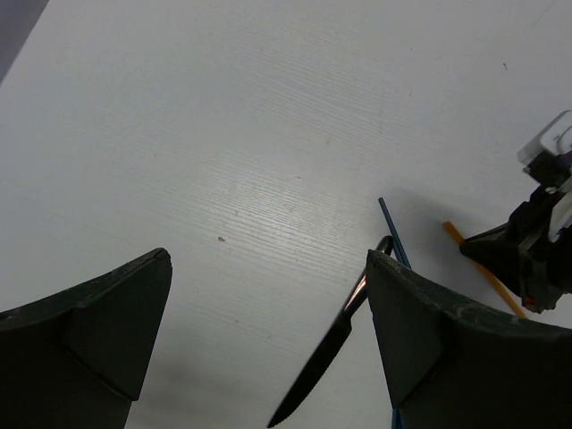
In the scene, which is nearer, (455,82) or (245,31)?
(245,31)

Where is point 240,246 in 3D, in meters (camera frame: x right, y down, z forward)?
(-0.038, 0.028, 0.345)

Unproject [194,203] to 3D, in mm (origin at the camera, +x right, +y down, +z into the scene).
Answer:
(-83, -14, 345)

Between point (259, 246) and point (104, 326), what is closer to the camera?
point (104, 326)

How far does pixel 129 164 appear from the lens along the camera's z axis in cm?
34.3

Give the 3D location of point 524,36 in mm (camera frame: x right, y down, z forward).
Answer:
(314, -233, 445)

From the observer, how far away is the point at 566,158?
0.22 metres

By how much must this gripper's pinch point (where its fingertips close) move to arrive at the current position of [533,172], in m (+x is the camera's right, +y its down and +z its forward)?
(0.177, -0.047, 0.085)

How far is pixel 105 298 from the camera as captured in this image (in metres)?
0.10

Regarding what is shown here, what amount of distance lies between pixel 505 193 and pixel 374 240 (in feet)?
0.57

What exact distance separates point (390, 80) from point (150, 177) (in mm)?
287

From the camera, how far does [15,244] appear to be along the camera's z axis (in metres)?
0.32

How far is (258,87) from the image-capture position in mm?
378

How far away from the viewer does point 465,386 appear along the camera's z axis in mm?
68

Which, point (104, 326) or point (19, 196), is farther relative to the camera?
point (19, 196)

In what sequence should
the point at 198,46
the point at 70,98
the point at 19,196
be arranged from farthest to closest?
the point at 198,46 > the point at 70,98 > the point at 19,196

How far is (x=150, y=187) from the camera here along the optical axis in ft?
1.12

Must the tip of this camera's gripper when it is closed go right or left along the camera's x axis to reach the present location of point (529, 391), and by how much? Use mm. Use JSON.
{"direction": "right", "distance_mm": 45}

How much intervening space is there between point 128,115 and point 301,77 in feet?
0.62

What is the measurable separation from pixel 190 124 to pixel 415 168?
24.7 centimetres

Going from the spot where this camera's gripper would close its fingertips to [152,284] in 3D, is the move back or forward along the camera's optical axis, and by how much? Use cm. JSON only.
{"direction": "back", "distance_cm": 2.1}

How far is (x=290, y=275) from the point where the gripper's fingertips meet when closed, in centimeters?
20.2

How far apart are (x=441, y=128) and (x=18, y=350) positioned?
1.416 ft

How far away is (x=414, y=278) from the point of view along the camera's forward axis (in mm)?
106

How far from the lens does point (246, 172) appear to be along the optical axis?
1.177ft

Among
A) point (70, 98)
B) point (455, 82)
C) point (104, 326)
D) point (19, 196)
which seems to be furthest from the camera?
point (455, 82)

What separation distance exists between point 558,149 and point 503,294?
20.8 centimetres
